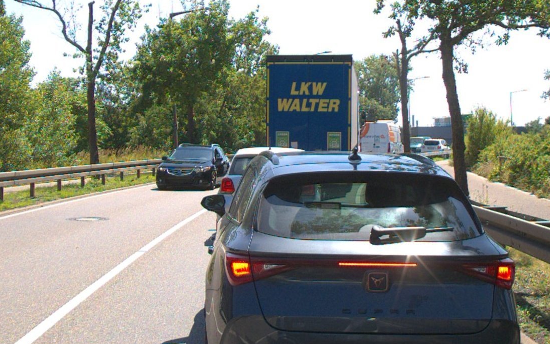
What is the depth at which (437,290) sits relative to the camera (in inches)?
157

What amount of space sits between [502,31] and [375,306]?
1344 centimetres

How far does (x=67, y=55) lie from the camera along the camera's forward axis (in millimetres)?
26933

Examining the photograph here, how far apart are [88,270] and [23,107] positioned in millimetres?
20721

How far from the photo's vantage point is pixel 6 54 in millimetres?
28634

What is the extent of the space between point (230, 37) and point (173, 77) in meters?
3.82

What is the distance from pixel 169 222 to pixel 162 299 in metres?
7.62

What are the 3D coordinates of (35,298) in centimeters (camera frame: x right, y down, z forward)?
(-234, 118, 789)

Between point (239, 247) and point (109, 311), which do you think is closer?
point (239, 247)

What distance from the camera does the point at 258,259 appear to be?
4.00 m

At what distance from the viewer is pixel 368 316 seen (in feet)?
12.8

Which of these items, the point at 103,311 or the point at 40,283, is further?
the point at 40,283

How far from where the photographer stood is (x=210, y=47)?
38.7 metres

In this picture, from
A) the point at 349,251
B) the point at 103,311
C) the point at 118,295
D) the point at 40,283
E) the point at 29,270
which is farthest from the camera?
the point at 29,270

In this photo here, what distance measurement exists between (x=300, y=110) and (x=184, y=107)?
18.9 meters

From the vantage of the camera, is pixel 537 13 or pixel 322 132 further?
pixel 322 132

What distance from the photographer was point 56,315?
7.22m

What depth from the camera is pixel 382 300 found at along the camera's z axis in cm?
393

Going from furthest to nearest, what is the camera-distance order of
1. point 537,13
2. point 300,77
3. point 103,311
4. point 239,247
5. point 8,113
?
point 8,113 > point 300,77 > point 537,13 > point 103,311 > point 239,247

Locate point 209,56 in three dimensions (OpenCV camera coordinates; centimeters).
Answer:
(-314, -526, 3878)

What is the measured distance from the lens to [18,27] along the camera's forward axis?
29934mm

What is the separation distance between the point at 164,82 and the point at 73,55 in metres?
13.4

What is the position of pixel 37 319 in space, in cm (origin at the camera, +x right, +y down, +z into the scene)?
(-207, 122, 706)
